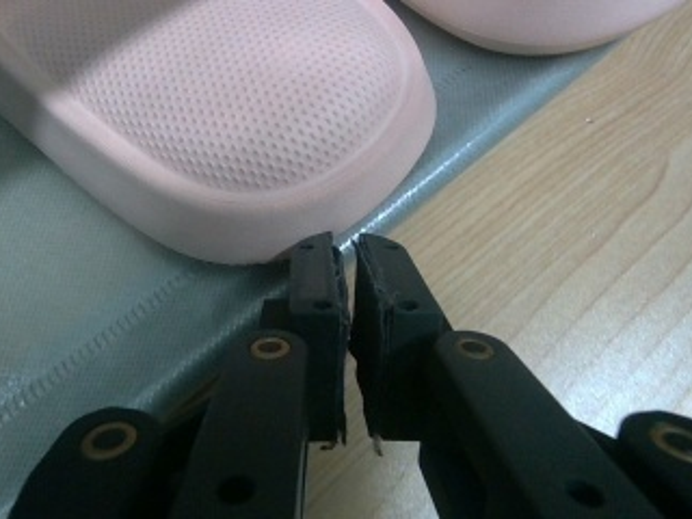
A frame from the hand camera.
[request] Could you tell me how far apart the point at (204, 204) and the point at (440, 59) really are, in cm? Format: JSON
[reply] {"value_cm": 8.7}
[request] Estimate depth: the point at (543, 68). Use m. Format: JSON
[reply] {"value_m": 0.144}
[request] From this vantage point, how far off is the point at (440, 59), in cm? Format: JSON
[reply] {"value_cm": 14.5}
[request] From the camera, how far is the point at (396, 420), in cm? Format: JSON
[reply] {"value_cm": 8.3}
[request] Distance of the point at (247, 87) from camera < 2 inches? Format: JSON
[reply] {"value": false}
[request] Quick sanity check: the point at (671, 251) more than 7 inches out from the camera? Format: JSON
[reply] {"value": false}
